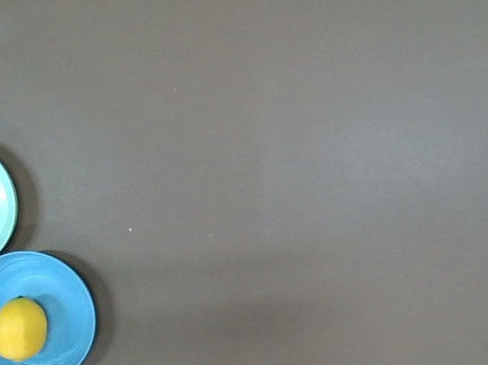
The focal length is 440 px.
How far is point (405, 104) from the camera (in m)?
0.610
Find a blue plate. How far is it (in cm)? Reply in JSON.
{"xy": [36, 276], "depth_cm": 64.5}
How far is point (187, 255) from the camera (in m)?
0.638
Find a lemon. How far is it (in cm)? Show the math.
Position in the image: (20, 322)
Opposite edges: (13, 360), (25, 298)
Apparent size = √((25 - 13)² + (360 - 298)²) = 63 px
Actual size ≈ 8.6 cm
Depth = focal length × actual size / apparent size = 440 × 8.6 / 63 = 60.1 cm
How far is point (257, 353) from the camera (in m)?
0.642
